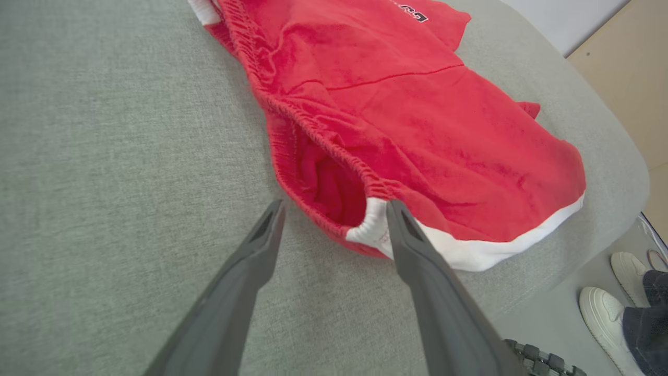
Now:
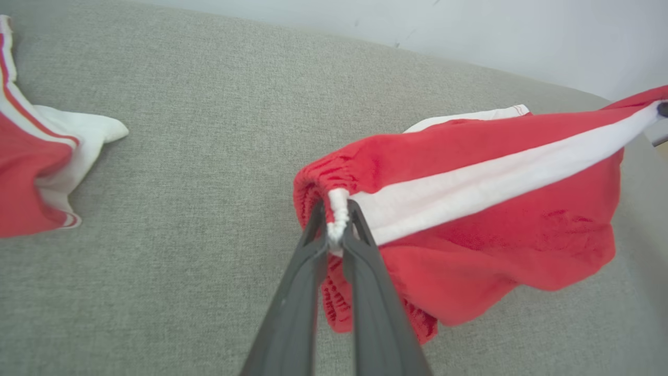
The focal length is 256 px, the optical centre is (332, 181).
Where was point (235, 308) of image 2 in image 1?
[98, 71]
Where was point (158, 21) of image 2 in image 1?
out of view
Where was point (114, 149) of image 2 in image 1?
out of view
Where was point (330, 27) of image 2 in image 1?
out of view
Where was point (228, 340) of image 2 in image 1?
[92, 91]
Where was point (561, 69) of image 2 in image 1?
out of view
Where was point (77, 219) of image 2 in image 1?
out of view
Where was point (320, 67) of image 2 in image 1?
out of view
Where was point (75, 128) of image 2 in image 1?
out of view
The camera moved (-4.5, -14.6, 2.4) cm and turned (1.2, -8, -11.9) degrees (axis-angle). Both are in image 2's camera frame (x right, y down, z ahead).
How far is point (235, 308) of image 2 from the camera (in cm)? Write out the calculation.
In image 1: (98, 71)
Lens distortion: too large to triangulate
Depth by eye ≈ 12.9 cm
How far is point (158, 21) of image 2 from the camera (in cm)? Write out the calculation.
In image 1: out of view, so can't triangulate
Depth by eye ≈ 21.4 cm
